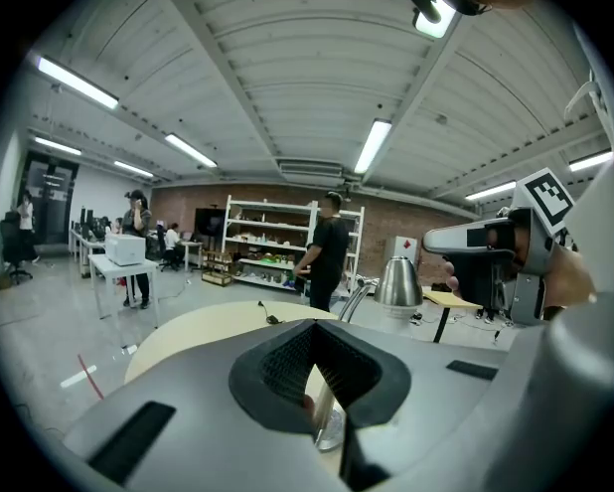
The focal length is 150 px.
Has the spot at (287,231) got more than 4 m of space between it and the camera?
no

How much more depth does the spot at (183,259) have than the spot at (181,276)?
0.67 m

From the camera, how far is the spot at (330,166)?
2.64 m

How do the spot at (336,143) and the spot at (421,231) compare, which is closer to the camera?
the spot at (336,143)

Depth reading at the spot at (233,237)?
3.35 m

